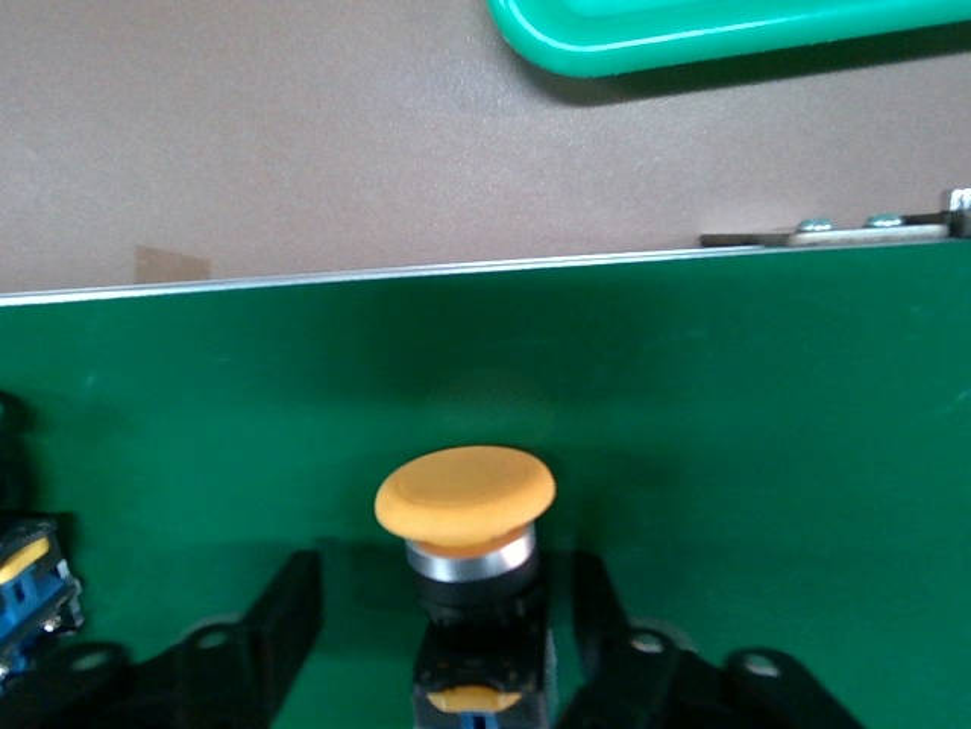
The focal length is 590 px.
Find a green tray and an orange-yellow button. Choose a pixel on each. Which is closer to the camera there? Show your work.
Green tray: pixel (568, 37), depth ≈ 16.3 cm
Orange-yellow button: pixel (457, 497), depth ≈ 12.4 cm
Compare the depths: 12.4 < 16.3
Answer: orange-yellow button
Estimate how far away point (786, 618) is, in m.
0.14
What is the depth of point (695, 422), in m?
0.14
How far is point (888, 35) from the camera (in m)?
0.17
